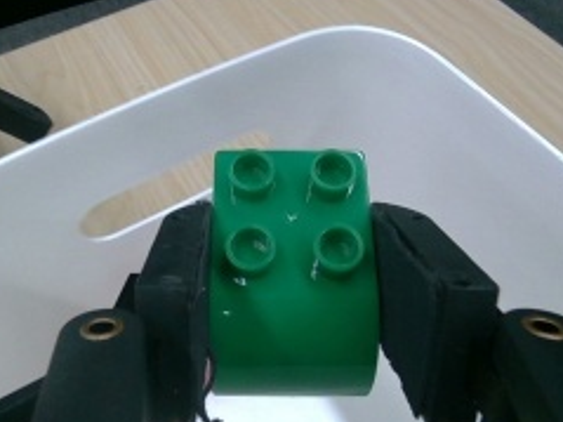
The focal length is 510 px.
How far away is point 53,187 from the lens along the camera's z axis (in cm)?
16.2

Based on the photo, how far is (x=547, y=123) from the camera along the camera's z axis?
1.196 feet

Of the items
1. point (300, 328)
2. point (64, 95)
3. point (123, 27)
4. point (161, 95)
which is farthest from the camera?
point (123, 27)

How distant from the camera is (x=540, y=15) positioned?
1429 millimetres

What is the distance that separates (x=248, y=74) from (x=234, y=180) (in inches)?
3.31

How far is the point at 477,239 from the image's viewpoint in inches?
7.85

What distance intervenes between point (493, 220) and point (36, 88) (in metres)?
0.323

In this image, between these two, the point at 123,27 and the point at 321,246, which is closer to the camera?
the point at 321,246

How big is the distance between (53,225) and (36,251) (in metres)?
0.013

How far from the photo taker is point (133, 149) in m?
0.171

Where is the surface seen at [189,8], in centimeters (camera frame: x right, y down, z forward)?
(-7.7, -16.8, 41.8)

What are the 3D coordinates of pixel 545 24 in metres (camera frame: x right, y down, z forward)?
(0.702, -0.498, 1.410)

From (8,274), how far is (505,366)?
162 mm

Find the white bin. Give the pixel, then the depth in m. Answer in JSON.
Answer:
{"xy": [502, 149], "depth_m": 0.170}

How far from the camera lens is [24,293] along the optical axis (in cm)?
18.3

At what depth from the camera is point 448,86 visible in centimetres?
17.6

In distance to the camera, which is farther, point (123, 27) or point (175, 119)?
point (123, 27)

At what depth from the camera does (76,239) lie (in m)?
0.188
